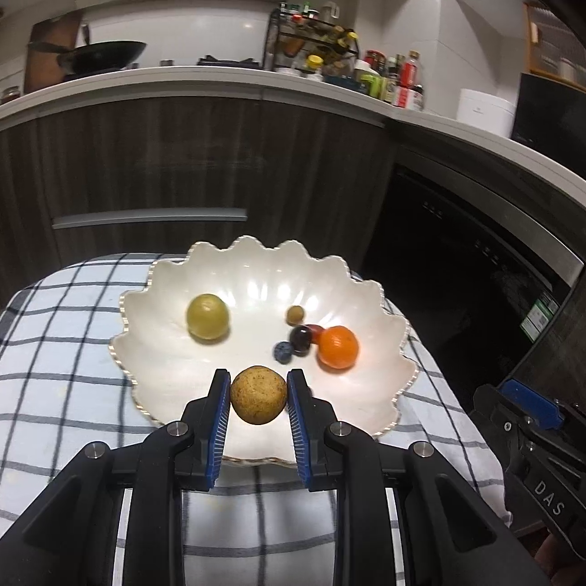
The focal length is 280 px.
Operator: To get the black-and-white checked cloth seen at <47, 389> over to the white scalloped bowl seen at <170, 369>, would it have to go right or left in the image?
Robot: right
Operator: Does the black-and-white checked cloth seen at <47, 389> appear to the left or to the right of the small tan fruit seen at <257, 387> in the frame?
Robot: left
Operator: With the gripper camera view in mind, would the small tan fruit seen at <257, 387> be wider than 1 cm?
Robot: yep
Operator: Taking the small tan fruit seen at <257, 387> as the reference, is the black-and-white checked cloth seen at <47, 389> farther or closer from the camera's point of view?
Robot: farther
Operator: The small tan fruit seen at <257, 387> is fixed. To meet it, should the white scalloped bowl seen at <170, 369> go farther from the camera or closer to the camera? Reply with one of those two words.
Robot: closer
